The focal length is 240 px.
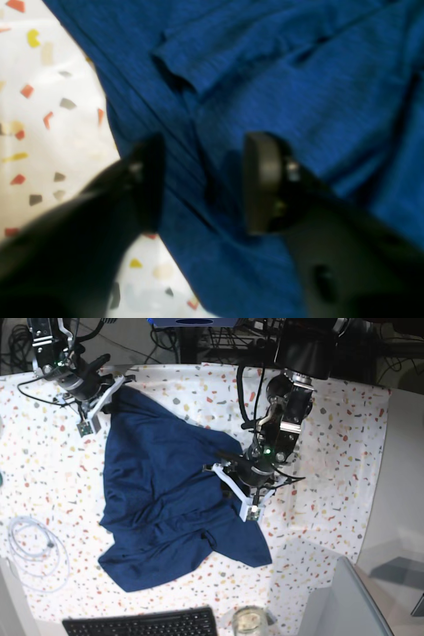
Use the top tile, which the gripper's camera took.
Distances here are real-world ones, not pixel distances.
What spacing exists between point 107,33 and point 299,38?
0.421 ft

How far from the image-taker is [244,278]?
0.144 m

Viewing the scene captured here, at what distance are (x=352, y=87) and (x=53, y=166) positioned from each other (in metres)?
0.198

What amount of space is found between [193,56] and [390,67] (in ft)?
0.430

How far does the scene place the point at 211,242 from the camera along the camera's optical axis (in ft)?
0.477

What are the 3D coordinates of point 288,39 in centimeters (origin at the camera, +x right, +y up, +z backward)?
(5.2, 8.0, -16.2)

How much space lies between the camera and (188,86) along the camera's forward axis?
0.153 meters

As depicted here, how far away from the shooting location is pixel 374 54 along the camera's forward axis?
16.1 centimetres

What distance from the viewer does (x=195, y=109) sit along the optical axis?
0.152m

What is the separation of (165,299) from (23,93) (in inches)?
6.21

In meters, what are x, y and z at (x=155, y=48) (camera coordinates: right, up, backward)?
(-0.037, 0.072, -0.157)

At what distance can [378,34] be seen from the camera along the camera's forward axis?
6.42 inches

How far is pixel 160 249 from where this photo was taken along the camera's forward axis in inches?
5.81

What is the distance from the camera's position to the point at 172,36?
15.7cm

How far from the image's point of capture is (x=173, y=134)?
15.0 centimetres

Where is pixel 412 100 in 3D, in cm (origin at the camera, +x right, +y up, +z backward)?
(13.2, 3.9, -15.8)

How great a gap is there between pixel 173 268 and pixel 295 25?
176 millimetres

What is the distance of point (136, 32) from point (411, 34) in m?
0.187
